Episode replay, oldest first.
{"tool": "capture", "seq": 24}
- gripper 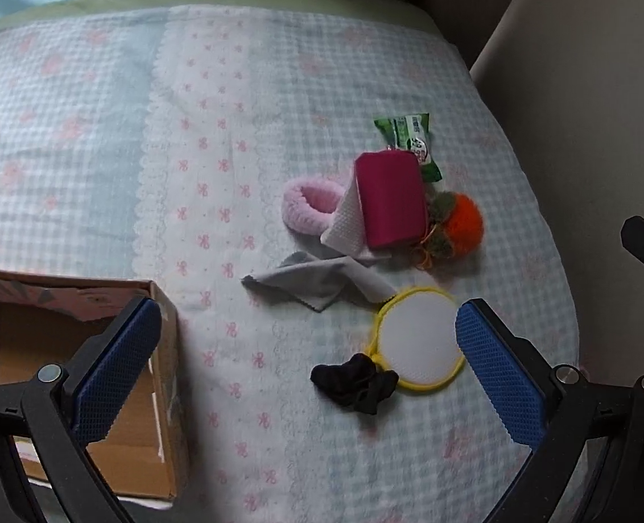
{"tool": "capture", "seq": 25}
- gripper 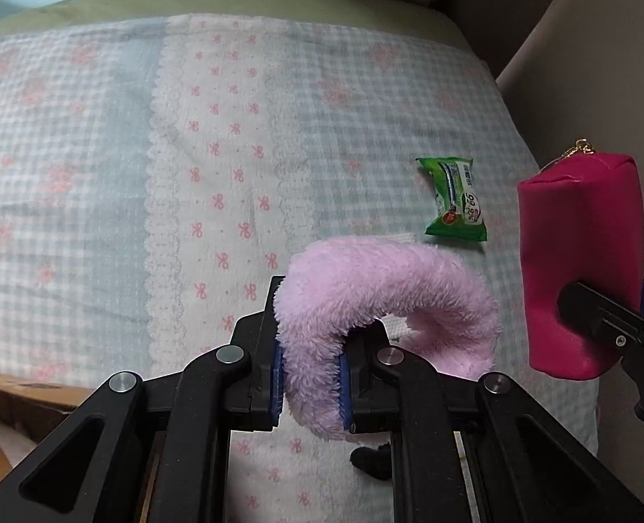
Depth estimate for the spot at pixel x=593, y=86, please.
44.0 centimeters
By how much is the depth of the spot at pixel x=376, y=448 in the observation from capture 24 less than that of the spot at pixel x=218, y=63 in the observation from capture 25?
6.7 centimeters
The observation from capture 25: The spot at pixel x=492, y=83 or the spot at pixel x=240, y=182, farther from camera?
the spot at pixel x=492, y=83
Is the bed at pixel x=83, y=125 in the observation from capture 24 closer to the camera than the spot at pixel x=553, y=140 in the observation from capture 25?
yes
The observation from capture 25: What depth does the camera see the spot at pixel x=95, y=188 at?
31.7 centimeters
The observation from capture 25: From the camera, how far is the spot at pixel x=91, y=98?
33.7 centimeters
